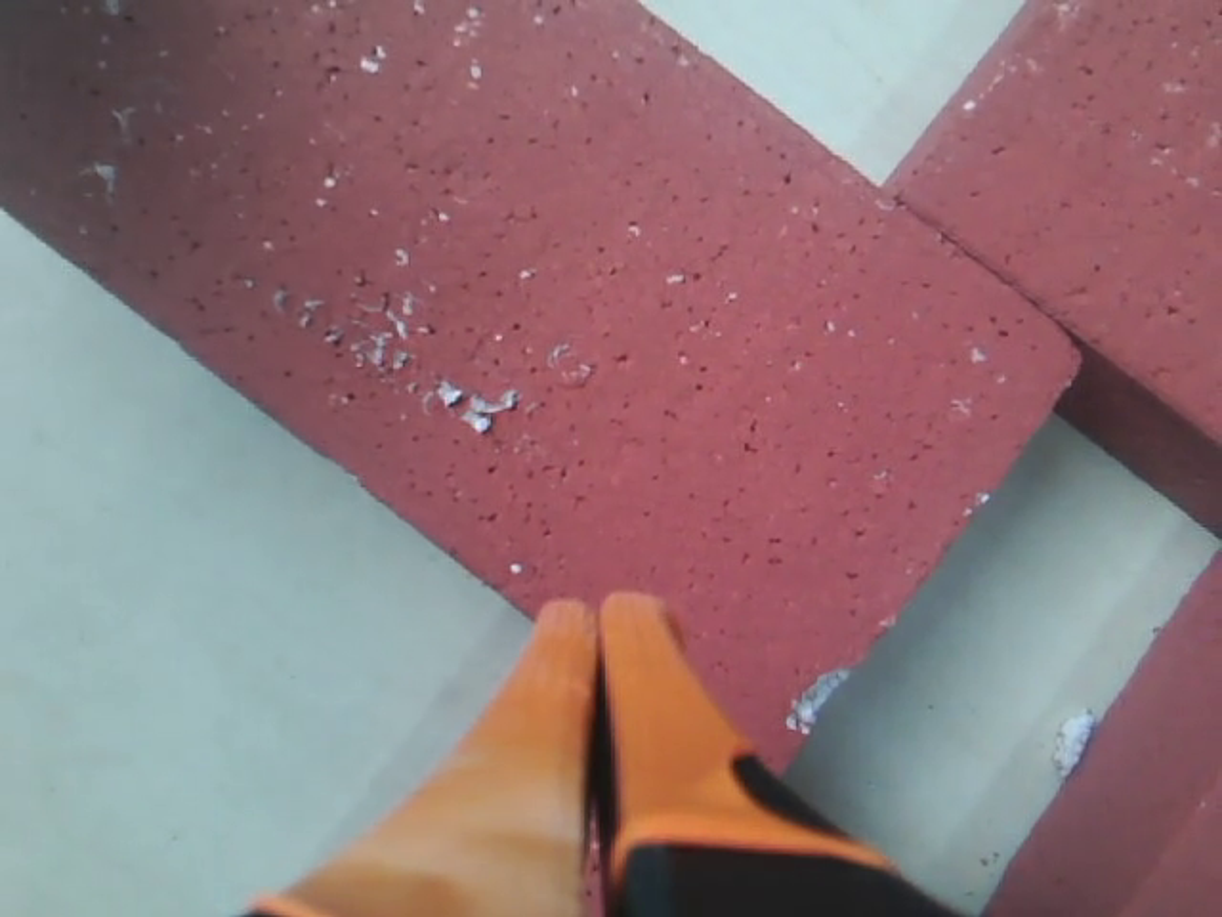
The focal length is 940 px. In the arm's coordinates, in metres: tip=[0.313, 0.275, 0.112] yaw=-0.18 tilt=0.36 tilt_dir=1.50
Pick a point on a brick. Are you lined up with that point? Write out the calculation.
Brick: pixel (778, 390)
Where the gripper would land: (614, 570)
Offset right in the picture ≈ 0.034 m
Offset up in the picture ≈ 0.040 m
Picture right, in the arm's axes = (cos(yaw), sin(yaw)) = (cos(-0.18), sin(-0.18)) = (0.984, -0.179)
Picture up, in the arm's axes = (-sin(yaw), cos(yaw)) = (0.179, 0.984)
Move = offset right * picture right + offset up * picture up = 0.034 * (0.984, -0.179) + 0.040 * (0.179, 0.984) = (0.041, 0.033) m
New position = tip + move = (0.313, 0.275) + (0.041, 0.033) = (0.354, 0.308) m
Length of the move = sqrt(0.041^2 + 0.033^2) = 0.053 m
Lined up (within 0.02 m)? 0.053 >= 0.02, so no
